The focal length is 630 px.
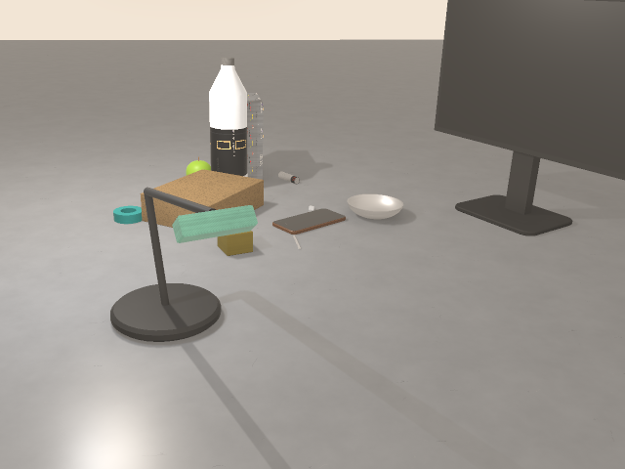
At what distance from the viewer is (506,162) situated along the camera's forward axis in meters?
1.90

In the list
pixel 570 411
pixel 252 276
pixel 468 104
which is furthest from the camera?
pixel 468 104

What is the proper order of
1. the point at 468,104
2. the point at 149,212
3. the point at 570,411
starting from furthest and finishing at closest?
1. the point at 468,104
2. the point at 149,212
3. the point at 570,411

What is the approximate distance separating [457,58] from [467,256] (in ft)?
1.74

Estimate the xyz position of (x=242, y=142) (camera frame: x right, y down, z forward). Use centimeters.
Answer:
(-16.4, -21.7, 148.8)

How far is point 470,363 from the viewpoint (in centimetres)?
85.3

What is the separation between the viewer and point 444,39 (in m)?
1.50

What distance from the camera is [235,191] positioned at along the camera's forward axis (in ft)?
4.39

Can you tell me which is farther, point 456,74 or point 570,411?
point 456,74

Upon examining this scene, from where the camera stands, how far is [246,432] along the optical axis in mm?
707

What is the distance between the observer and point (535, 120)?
4.383 ft

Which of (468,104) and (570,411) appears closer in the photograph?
(570,411)

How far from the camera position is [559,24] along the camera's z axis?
4.109ft

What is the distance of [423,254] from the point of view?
1.21 meters

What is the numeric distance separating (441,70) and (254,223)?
0.96m

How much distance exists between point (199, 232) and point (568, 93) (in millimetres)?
900

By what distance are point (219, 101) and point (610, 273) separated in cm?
89.2

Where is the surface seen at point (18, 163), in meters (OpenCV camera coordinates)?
(-0.786, -0.189, 1.697)

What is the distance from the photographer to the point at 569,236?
52.09 inches

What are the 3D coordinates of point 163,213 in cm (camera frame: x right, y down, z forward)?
(-30.3, -4.3, 129.0)

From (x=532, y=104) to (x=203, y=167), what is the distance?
768 millimetres

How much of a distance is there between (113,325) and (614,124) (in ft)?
3.17
